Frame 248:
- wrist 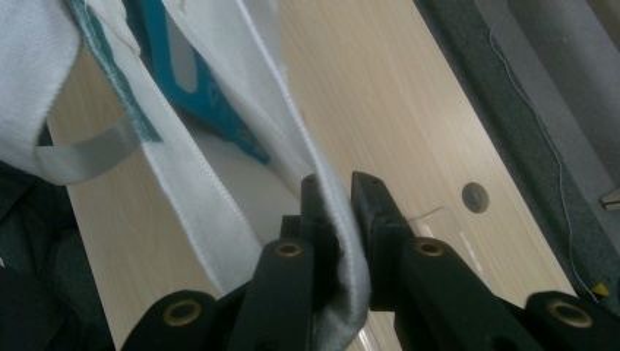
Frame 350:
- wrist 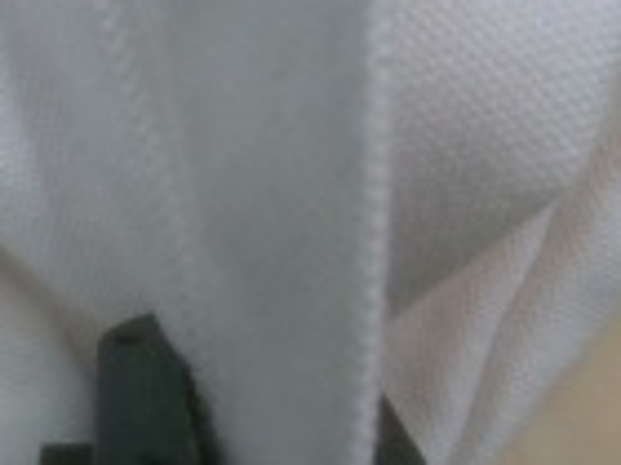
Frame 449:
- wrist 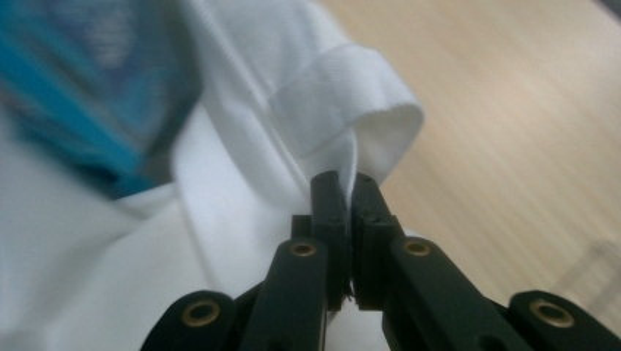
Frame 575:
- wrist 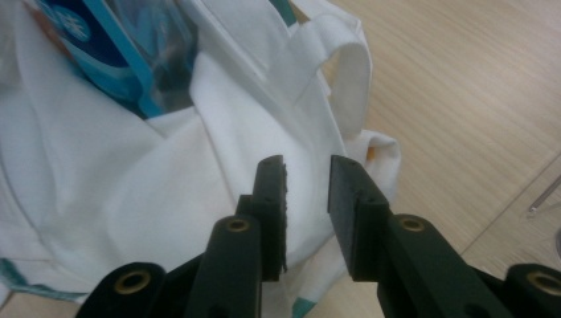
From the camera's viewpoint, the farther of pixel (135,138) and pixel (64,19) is pixel (135,138).
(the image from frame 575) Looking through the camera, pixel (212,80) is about 17.0 cm away.
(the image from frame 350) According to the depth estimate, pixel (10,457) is 9.5 cm from the camera.
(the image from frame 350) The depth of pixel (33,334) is 10.3 cm.
